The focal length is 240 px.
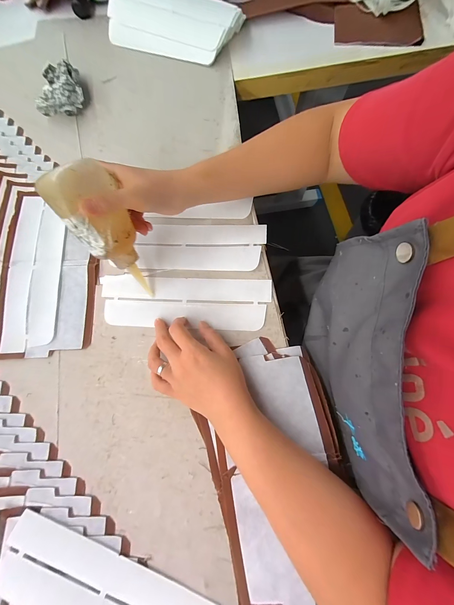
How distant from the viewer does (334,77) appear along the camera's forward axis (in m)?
0.441

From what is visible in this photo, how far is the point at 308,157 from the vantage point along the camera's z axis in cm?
30.4

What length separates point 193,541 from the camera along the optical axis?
261mm

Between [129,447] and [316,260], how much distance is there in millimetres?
462

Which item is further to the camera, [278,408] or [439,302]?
[278,408]

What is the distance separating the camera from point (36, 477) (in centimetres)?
27.7

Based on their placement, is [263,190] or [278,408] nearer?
[278,408]

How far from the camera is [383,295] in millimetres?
186

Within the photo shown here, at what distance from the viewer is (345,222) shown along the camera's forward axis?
115.1 centimetres

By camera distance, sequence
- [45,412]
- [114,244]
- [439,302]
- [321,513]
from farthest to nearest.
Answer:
[45,412], [114,244], [321,513], [439,302]

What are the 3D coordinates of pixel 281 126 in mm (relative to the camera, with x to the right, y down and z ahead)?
(66, -213, 292)

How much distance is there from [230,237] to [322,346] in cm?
18.9

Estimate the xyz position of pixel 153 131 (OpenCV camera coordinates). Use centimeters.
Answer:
(-12.4, -28.8, 40.6)

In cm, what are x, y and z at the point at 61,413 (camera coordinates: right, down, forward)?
(-20.3, 13.6, 29.6)

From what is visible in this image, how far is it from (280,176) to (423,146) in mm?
161

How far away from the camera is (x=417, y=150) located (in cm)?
18.8

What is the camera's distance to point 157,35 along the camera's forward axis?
1.407 feet

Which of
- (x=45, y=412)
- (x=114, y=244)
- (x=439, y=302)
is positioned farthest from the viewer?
(x=45, y=412)

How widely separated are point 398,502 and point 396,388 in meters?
0.096

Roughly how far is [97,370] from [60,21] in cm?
66.7

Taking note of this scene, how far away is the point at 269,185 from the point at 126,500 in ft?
1.369

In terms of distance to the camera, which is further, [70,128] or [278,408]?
[70,128]

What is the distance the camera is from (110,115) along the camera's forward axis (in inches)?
16.38
